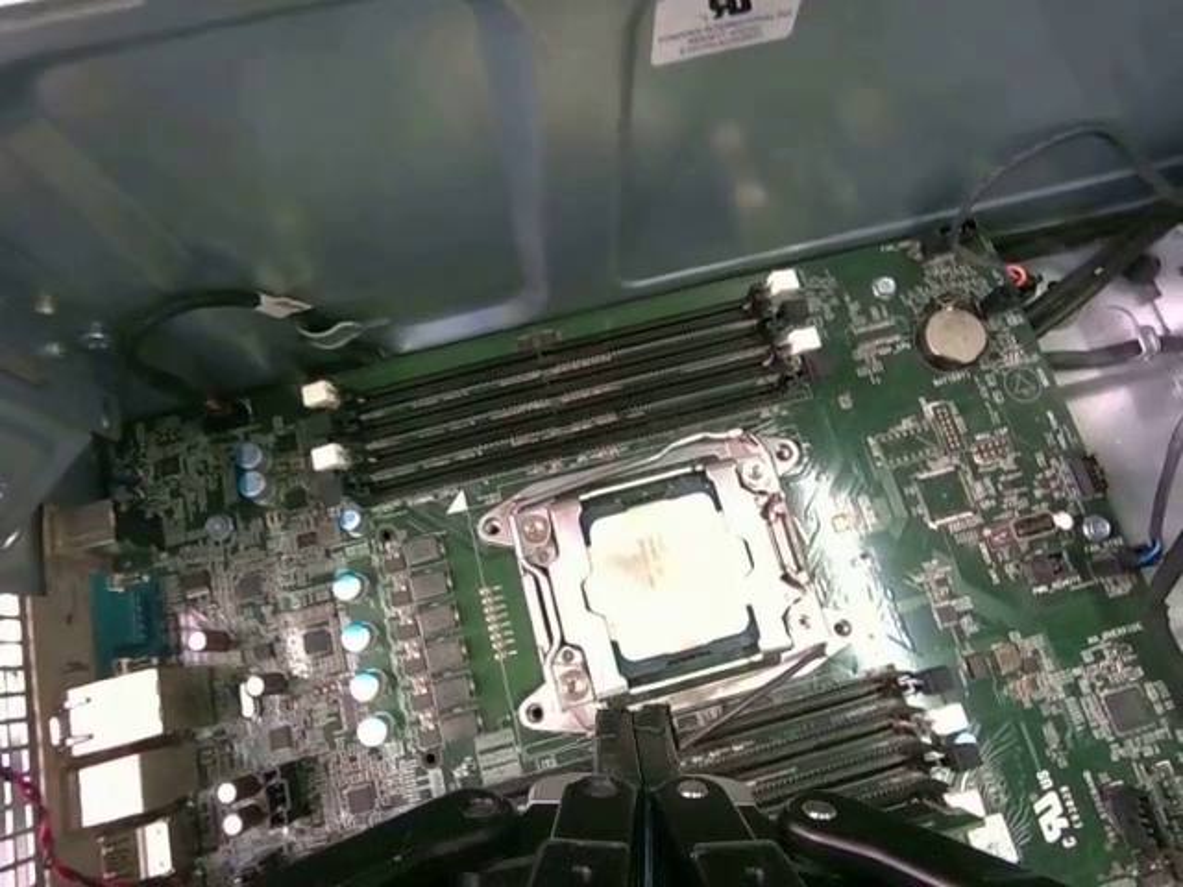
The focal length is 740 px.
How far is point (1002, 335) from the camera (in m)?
0.248
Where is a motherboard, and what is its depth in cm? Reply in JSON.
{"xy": [420, 558], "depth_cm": 22.1}
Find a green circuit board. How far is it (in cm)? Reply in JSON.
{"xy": [947, 488], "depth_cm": 23.4}
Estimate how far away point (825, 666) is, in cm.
21.8
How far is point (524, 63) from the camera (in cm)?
14.4
